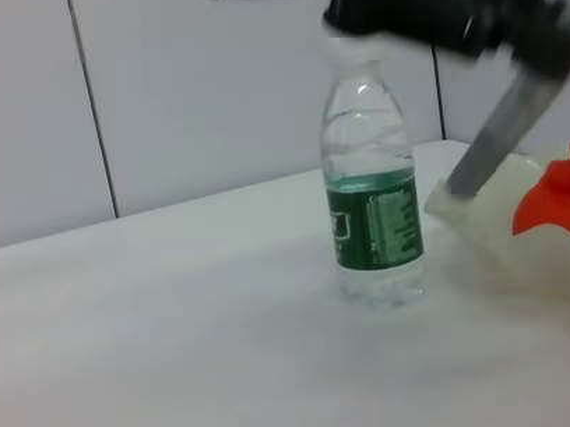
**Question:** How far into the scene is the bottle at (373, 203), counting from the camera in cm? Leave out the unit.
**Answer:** 53.5

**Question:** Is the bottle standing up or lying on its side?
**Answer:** Standing upright

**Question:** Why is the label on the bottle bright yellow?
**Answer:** The label on the bottle is actually green, not yellow.

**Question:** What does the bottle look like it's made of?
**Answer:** Clear plastic

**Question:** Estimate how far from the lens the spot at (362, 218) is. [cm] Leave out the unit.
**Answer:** 53.9

